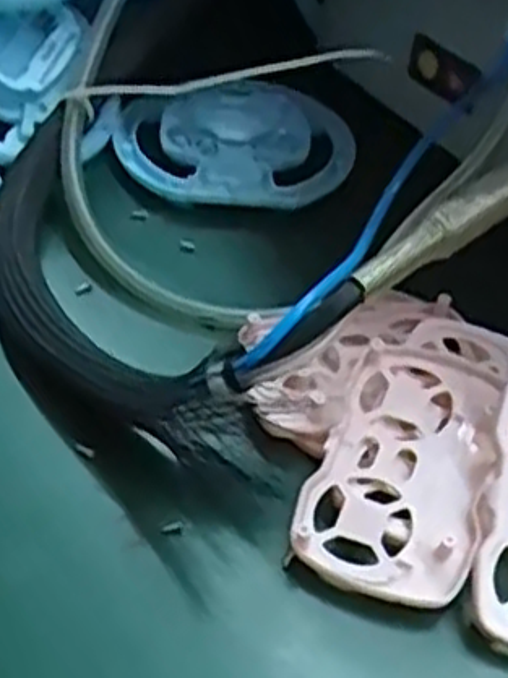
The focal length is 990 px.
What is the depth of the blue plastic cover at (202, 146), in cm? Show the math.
Endpoints: (86, 135), (355, 151)
Physical size: about 11.8 cm
Size in pixels = sqrt((355 - 86)^2 + (151 - 135)^2) = 269 px
Depth = focal length * physical size / size in pixels = 990 * 11.8 / 269 = 43.4 cm
